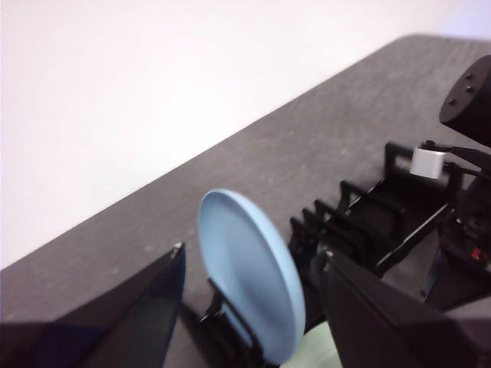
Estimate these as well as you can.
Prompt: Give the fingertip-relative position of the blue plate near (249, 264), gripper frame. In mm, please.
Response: left 2, then down 166, then forward 246

